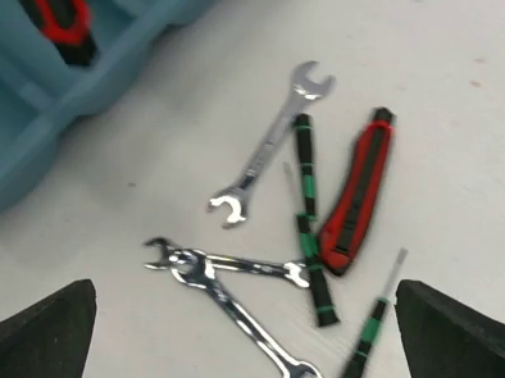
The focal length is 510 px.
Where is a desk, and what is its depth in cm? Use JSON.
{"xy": [500, 98], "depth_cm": 47.4}
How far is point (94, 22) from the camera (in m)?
0.48
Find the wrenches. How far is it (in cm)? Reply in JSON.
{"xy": [269, 142], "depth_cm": 46.1}
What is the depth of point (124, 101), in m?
0.48
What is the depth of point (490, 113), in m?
0.47
